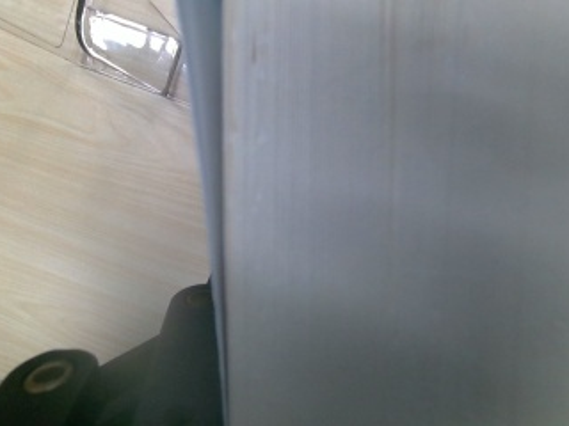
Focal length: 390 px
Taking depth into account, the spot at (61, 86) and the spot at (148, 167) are 10 centimeters apart.
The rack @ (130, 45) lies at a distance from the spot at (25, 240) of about 19 centimeters.
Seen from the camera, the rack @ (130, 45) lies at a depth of 31 centimeters.
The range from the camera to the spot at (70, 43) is 31 centimeters.
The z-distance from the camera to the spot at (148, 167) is 31 centimeters.
